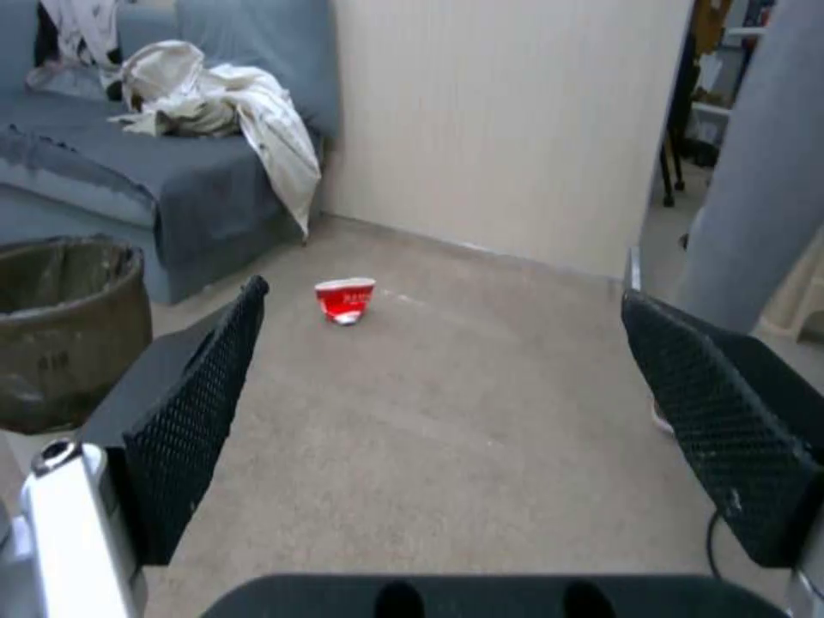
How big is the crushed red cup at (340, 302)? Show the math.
Real size: about 13.0 cm
Endpoints: (321, 305), (370, 299)
Size in the image = sqrt((370 - 321)^2 + (305 - 299)^2) = 49 px
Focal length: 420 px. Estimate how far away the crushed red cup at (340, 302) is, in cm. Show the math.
Distance = focal length * real size / size in the image = 420 * 13.0 / 49 = 111.4 cm
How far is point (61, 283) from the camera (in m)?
0.766
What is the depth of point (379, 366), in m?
1.006
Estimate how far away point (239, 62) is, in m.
1.504
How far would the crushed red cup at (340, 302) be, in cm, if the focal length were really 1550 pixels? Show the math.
Distance = focal length * real size / size in the image = 1550 * 13.0 / 49 = 411.2 cm
